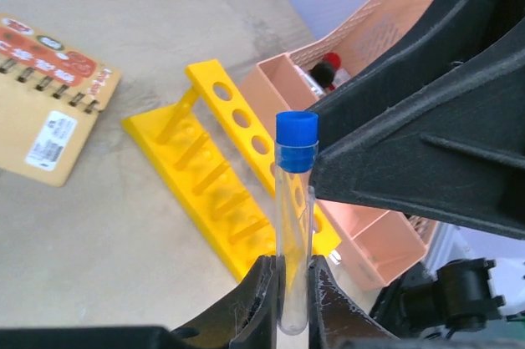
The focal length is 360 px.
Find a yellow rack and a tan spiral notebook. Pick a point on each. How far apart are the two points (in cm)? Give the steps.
Yellow rack: at (169, 134), depth ≈ 36.0 cm
Tan spiral notebook: at (33, 89), depth ≈ 29.7 cm
Difference in the image plane ≈ 9.2 cm
Depth difference = 36.0 - 29.7 = 6.3 cm
Distance = √(difference in the image plane² + depth difference²) = √(9.2² + 6.3²) = 11.2 cm
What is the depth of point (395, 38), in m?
0.616
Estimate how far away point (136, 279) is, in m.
0.321
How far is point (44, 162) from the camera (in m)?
0.300
